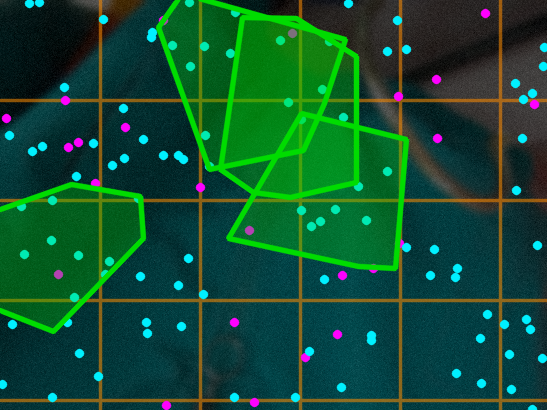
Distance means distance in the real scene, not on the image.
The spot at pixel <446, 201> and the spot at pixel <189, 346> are 16.2 centimeters apart.
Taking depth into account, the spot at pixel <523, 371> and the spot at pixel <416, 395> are 4.7 centimeters apart.
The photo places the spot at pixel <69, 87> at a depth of 21.7 centimeters.
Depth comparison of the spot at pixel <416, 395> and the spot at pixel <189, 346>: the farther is the spot at pixel <189, 346>.
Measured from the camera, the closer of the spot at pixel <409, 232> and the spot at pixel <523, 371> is the spot at pixel <523, 371>.
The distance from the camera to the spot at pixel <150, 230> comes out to 26.1 centimeters.
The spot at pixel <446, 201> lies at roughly 21.5 centimeters from the camera.
